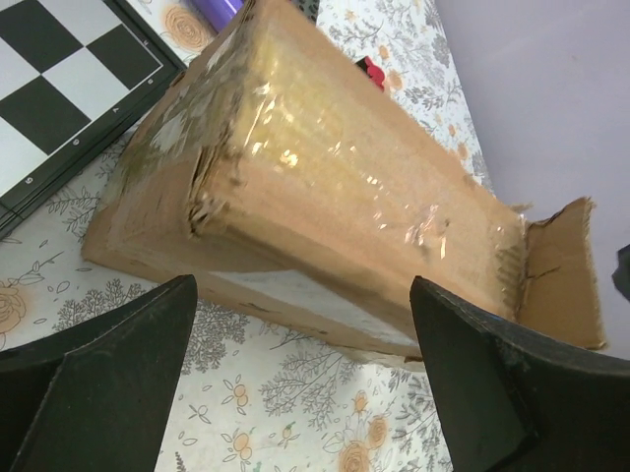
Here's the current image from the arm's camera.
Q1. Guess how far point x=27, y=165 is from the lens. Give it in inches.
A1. 8.3in

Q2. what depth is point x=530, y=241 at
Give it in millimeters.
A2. 248mm

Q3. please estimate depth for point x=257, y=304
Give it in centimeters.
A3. 24.1cm

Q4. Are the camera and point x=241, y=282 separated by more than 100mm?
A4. yep

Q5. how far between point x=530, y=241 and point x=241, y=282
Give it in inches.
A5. 7.4in

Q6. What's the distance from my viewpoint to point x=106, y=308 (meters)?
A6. 0.243m

